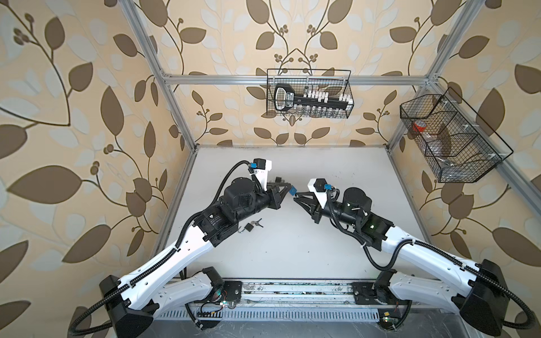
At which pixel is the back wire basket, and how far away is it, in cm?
(291, 93), 84.0 cm
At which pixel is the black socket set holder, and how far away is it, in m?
(285, 98), 0.858 m
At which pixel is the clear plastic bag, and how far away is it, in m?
(450, 171), 0.648 m
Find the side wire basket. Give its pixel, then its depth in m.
(456, 153), 0.759 m
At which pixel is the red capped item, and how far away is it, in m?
(419, 125), 0.895 m
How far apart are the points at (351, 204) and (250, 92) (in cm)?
73.0
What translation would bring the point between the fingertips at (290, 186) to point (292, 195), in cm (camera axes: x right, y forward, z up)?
0.8, 0.7, -3.1
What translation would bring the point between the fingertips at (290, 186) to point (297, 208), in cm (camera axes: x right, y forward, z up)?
2.6, 2.0, -7.7
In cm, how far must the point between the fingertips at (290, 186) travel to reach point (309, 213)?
10.7
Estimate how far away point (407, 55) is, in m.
0.871
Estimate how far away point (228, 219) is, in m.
0.506
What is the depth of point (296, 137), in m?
1.228
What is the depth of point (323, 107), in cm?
88.5
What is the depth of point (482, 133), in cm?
69.2
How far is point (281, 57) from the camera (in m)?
0.878
